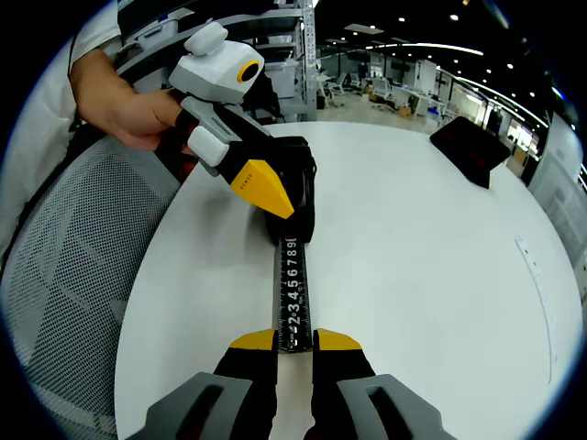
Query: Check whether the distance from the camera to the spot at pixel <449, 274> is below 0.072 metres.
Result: no
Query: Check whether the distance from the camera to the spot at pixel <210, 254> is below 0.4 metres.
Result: yes
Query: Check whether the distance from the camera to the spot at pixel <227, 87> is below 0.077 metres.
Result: no
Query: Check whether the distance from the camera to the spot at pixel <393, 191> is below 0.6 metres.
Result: yes
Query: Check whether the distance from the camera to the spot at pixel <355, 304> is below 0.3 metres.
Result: yes
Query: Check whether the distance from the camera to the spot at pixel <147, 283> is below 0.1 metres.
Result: no
